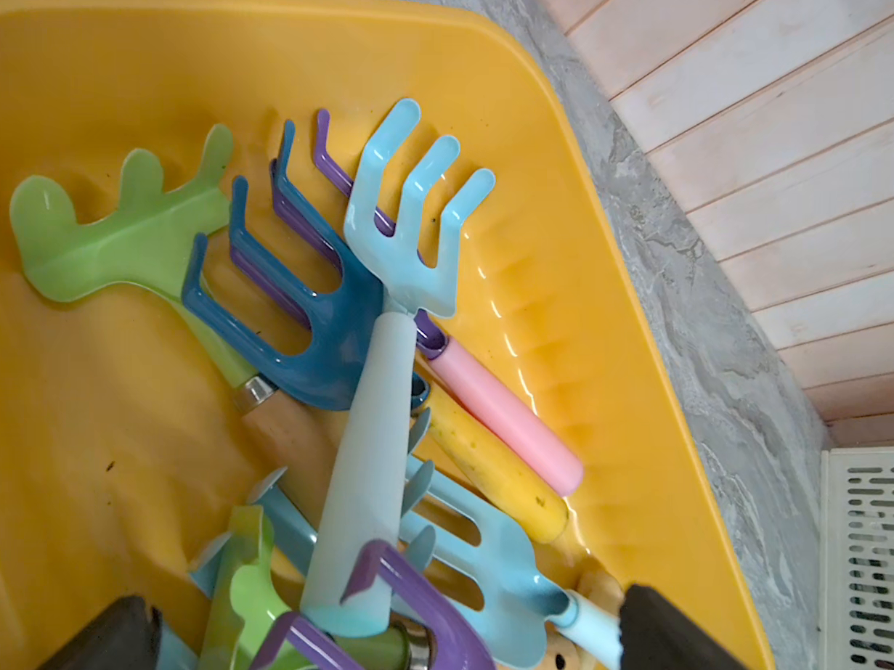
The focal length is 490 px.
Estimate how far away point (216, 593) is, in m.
0.153
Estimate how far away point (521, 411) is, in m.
0.231
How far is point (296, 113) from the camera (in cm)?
19.4
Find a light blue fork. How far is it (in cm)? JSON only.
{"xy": [364, 489], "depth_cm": 14.6}
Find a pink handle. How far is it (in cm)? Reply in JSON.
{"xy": [465, 377], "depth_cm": 22.2}
